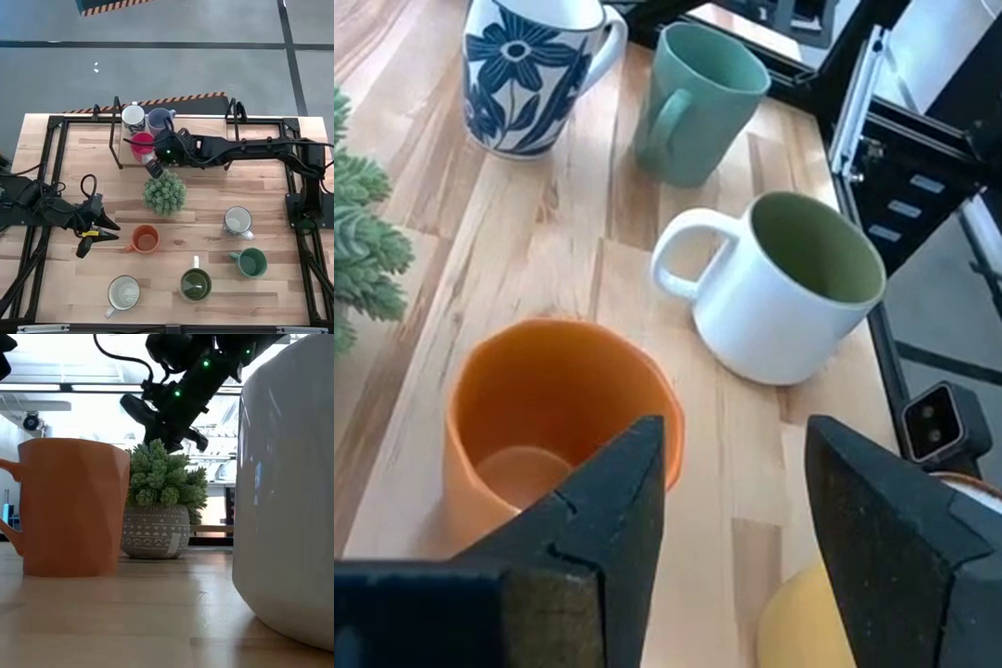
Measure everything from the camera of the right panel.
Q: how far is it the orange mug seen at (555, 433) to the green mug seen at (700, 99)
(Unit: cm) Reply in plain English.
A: Best guess: 26.8 cm.
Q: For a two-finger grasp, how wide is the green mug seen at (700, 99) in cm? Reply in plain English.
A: 7.8 cm wide.
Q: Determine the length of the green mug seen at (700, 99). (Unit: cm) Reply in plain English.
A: Estimated 12.4 cm.
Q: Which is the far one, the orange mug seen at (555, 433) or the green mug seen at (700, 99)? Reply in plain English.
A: The farther one is the green mug.
